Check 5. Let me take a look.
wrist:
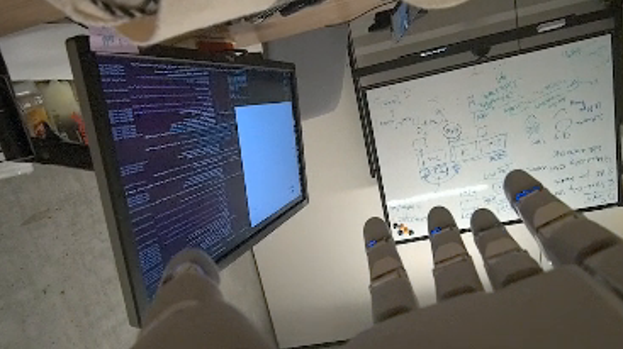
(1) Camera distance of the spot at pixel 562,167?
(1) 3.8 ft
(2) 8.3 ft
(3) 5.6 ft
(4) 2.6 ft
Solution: (3)
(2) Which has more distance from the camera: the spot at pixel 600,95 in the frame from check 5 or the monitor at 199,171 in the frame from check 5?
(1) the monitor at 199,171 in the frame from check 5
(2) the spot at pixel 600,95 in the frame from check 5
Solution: (2)
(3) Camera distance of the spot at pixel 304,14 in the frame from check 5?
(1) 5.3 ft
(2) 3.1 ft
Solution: (2)
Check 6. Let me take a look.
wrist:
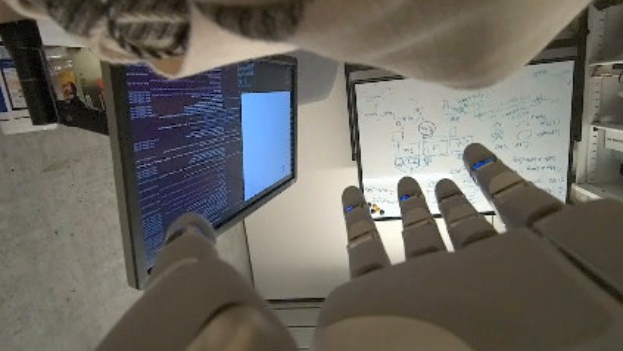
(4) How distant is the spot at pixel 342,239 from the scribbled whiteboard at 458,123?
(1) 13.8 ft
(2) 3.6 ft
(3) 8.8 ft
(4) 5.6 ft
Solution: (2)
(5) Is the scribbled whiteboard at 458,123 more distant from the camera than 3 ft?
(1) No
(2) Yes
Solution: (2)
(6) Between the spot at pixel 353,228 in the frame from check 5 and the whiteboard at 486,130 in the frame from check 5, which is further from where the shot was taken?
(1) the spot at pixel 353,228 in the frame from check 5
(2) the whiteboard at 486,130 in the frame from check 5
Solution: (1)
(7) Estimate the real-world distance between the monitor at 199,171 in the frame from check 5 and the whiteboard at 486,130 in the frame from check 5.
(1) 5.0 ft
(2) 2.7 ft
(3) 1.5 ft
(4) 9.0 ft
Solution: (1)
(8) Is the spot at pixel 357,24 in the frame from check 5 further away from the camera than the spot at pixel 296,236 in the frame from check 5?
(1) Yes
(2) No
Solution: (2)
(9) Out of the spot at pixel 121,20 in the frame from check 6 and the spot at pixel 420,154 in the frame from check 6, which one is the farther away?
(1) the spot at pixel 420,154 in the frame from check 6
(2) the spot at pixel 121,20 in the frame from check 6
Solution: (1)
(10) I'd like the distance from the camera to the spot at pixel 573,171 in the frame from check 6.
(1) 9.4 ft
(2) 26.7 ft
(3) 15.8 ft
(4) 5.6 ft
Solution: (4)
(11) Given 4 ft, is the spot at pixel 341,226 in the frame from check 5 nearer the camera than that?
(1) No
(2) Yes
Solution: (1)
